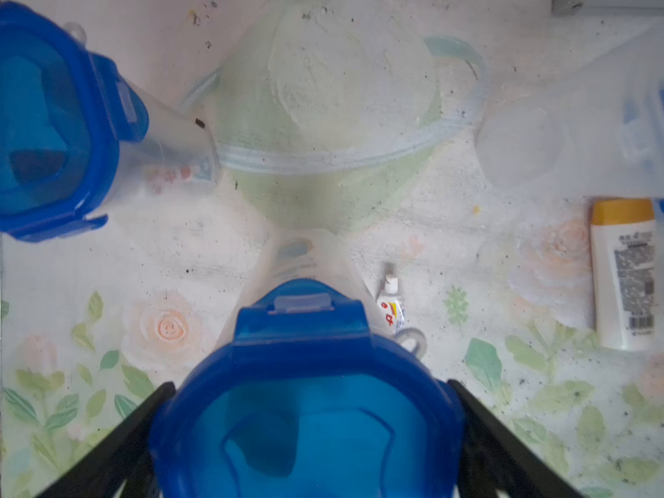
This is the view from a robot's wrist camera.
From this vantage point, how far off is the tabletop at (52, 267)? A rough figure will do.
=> 10 inches.
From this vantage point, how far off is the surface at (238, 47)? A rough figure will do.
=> 9 inches.
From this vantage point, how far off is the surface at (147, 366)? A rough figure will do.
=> 11 inches.
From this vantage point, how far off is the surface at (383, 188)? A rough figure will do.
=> 10 inches.
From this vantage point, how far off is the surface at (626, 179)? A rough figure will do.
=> 10 inches.
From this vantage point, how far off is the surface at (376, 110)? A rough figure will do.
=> 10 inches.
